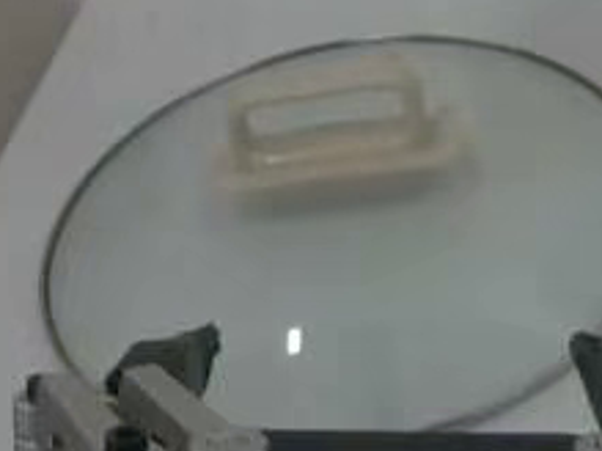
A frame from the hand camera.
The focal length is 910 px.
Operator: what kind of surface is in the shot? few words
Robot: White surface with a dark circular outline
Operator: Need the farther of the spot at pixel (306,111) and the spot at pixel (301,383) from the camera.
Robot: The spot at pixel (306,111)
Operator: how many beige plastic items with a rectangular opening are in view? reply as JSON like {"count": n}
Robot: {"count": 1}
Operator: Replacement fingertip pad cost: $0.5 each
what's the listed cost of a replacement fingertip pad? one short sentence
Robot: A replacement fingertip pad costs $0.5.
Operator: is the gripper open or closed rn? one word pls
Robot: Open
